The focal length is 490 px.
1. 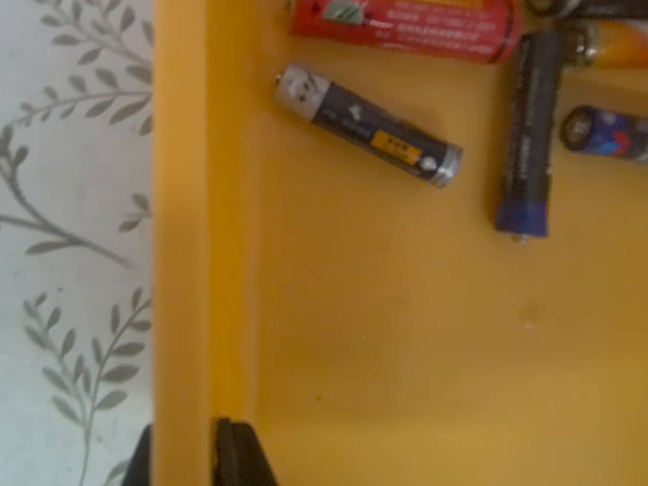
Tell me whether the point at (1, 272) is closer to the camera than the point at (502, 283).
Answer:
yes
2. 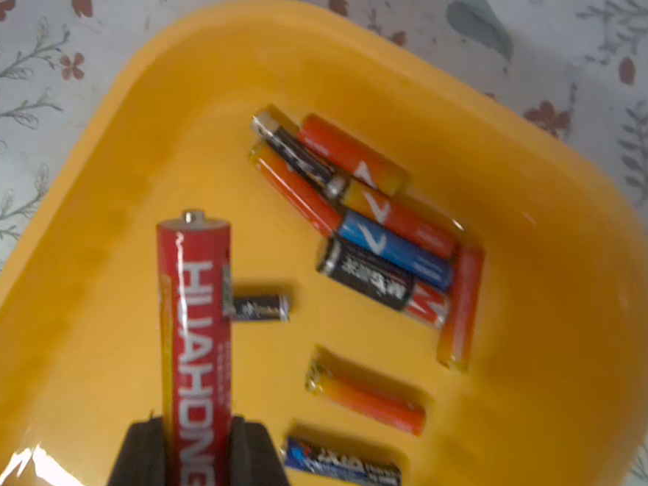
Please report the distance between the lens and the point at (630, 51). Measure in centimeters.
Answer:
23.1 centimetres
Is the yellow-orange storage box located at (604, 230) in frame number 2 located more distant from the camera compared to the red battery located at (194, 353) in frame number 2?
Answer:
yes
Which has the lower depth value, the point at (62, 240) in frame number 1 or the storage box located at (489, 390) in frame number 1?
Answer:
the point at (62, 240) in frame number 1
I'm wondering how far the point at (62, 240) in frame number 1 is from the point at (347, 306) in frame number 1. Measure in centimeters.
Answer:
6.9 centimetres
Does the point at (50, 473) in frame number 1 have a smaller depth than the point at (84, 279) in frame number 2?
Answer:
yes
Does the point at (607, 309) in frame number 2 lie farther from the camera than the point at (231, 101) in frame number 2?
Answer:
no
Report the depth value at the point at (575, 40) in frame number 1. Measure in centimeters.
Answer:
12.3 centimetres
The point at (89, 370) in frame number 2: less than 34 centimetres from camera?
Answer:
yes
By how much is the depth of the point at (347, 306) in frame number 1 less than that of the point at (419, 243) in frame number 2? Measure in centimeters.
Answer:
8.9 centimetres
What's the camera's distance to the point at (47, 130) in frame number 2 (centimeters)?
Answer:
19.3 centimetres
